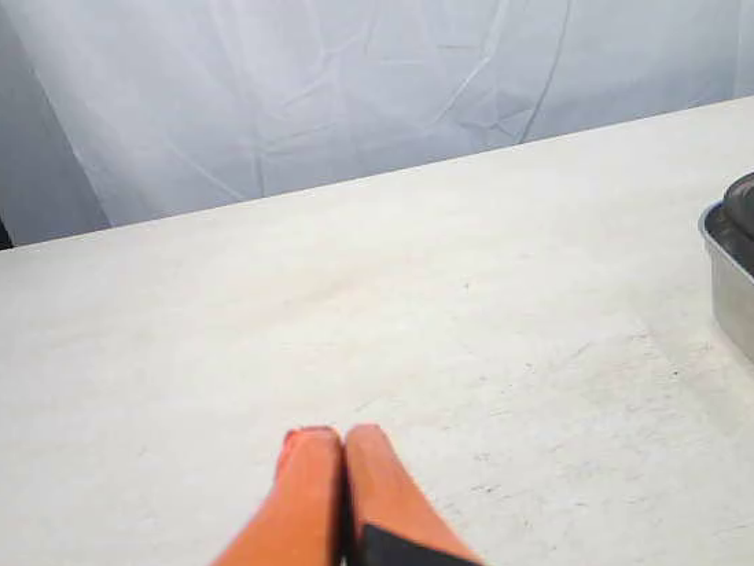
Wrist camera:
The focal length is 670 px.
Where is the box at [742, 275] left-right relative to the gripper fingers, and how far? 20.0 cm to the right
How far from the camera would you say the box at [742, 275] is? approximately 33.9 cm
